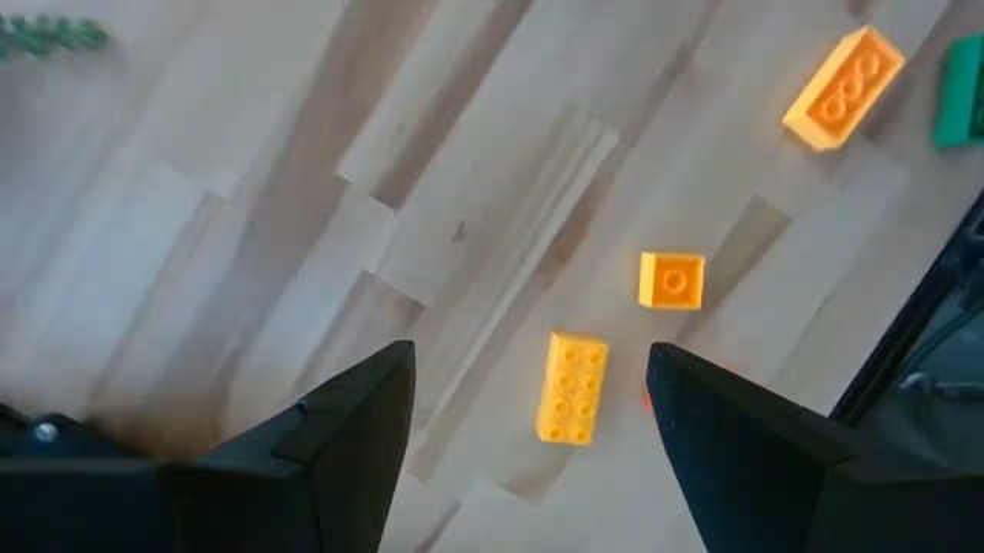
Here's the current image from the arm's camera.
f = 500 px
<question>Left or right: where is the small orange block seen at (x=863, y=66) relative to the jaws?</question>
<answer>right</answer>
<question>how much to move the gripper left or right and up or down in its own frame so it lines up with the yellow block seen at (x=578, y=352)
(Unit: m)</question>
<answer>0.04 to the right, then 0.09 down</answer>
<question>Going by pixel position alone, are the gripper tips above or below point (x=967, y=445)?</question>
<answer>above</answer>
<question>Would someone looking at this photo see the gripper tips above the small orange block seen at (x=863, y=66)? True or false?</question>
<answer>false</answer>
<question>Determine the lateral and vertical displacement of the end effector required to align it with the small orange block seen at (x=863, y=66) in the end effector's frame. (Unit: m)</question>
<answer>0.21 to the right, then 0.08 up</answer>
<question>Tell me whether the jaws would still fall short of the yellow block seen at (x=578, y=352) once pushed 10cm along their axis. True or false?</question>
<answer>true</answer>
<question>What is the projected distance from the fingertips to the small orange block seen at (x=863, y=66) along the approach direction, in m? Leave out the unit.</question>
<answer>0.22</answer>
